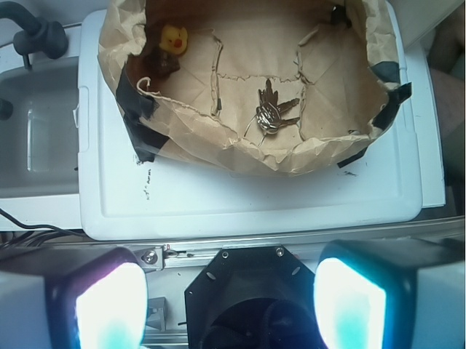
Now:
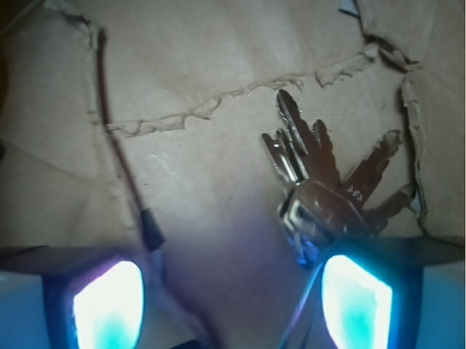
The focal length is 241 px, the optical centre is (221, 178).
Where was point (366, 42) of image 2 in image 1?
[297, 73]
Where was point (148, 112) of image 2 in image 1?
[228, 72]
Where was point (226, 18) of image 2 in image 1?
[259, 54]
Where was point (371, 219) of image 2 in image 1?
[282, 122]
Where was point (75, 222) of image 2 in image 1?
[197, 95]
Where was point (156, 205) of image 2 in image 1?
[222, 98]
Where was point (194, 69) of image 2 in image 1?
[245, 65]
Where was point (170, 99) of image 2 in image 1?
[236, 71]
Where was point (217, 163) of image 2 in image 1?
[243, 93]
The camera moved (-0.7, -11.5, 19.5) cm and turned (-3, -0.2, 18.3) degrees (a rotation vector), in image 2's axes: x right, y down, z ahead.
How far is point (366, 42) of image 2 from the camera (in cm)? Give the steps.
Same point in image 1: (297, 73)
Lens distortion: too large to triangulate
Estimated depth ~ 8.5 cm
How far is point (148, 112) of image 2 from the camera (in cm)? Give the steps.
Same point in image 1: (228, 72)
Lens distortion: small
Without the rotation = (228, 72) rotated by (3, 0.2, -18.3) degrees = (193, 60)
Parallax in y = 60 - 112 = -52 px
Pixels from centre = 60 - 178 = -118 px
Depth = (focal length * move down - pixels from centre * move ahead) / parallax = (241 * (-11.5) - (-118) * 19.5) / (-52) = (-2771.5 - (-2301)) / (-52) = -470.5 / (-52) = 9.0 cm
